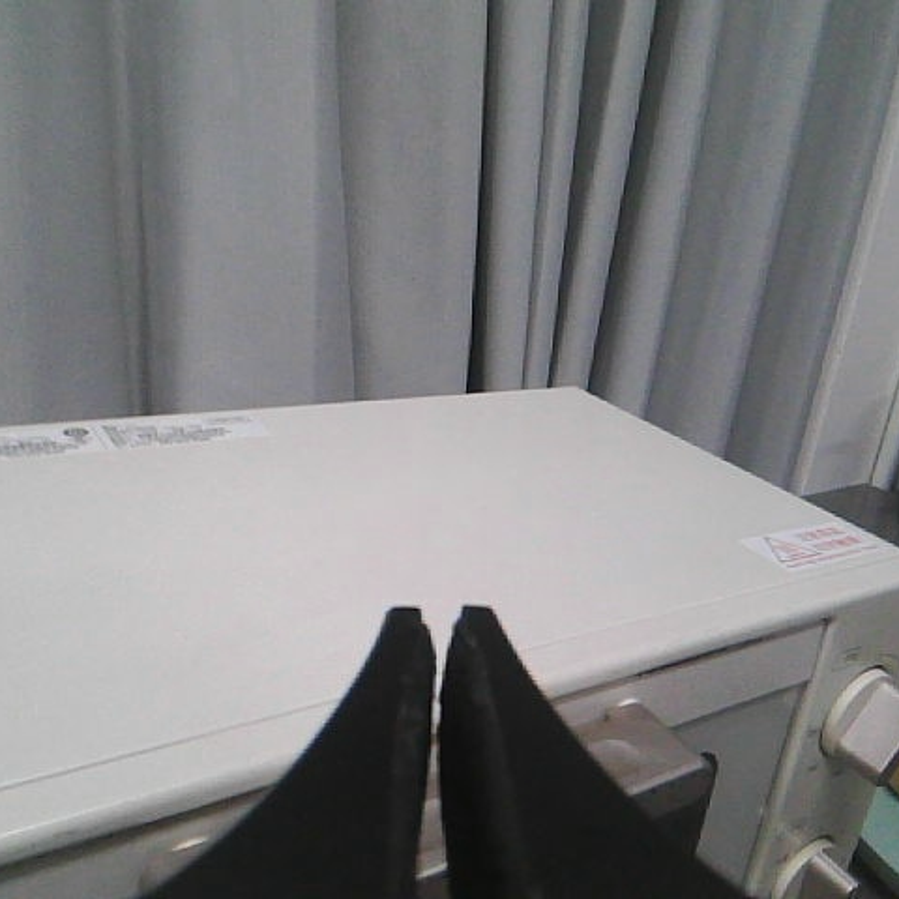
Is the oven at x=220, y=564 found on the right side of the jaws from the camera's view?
No
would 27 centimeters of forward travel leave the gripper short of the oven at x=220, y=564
No
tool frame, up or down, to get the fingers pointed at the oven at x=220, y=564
Down
